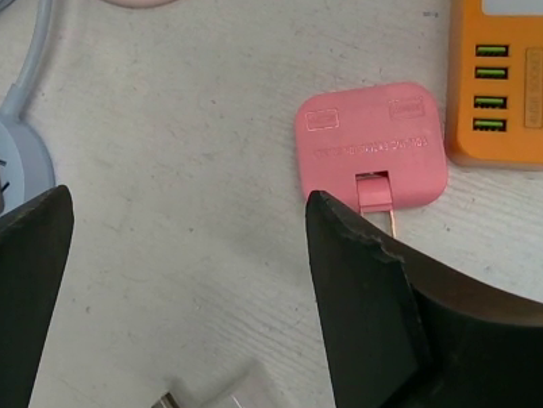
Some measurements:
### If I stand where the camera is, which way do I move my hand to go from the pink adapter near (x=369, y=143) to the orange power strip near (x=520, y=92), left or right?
right

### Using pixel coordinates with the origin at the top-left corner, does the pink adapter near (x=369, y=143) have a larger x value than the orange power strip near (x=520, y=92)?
no

